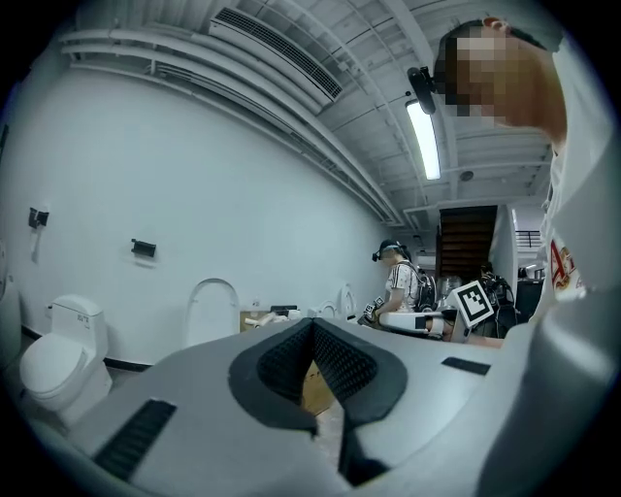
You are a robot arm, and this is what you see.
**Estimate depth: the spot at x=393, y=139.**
It's 152.6 centimeters away.

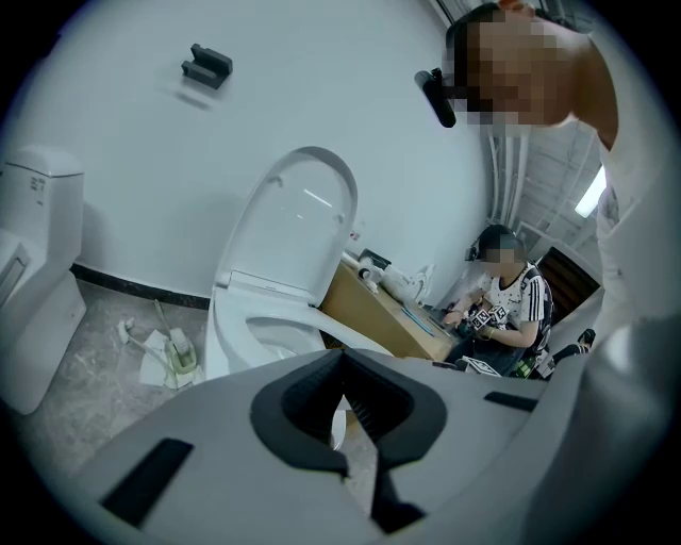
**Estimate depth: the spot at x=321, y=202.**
It's 54.1 centimeters away.

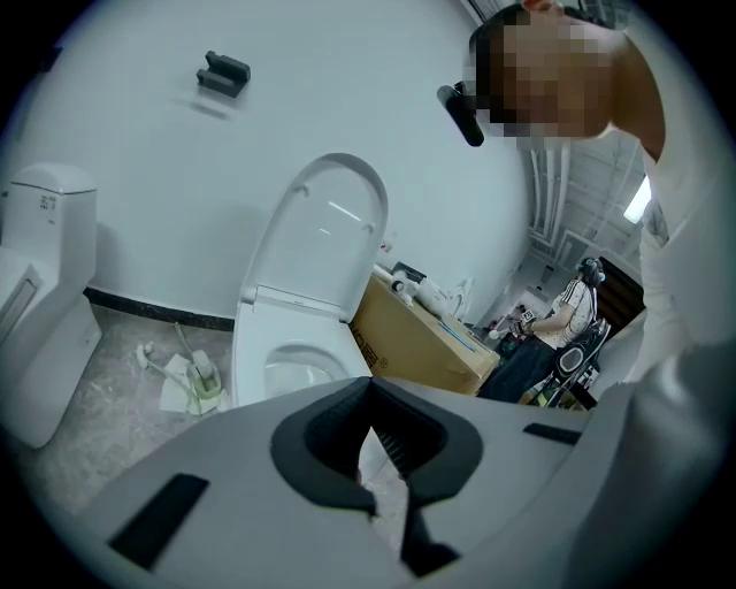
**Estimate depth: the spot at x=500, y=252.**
It's 194.8 centimeters away.

